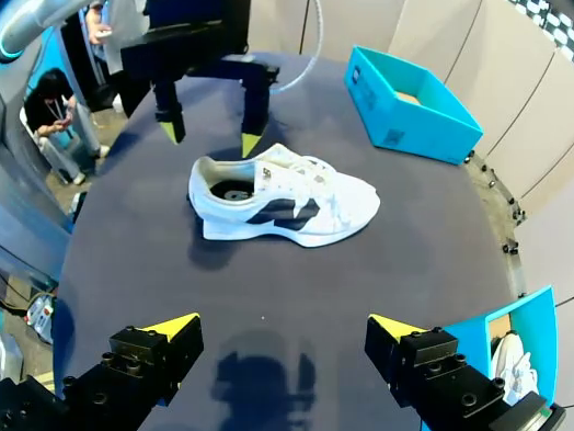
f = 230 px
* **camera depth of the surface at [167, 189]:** 384 mm.
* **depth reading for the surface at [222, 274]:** 315 mm.
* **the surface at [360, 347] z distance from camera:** 277 mm.
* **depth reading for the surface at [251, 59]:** 156 mm.
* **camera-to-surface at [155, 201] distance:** 368 mm.
